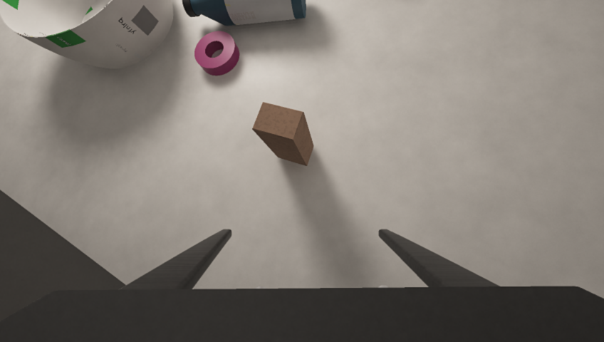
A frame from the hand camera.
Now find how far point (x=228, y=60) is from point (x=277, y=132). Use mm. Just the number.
212
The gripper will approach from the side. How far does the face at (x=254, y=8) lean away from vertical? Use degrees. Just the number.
17
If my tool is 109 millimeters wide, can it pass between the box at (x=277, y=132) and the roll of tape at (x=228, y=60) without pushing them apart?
Yes
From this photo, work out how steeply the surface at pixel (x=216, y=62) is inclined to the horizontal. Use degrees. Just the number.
0
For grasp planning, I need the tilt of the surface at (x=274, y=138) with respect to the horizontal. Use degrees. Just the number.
89
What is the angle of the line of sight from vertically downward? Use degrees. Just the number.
15
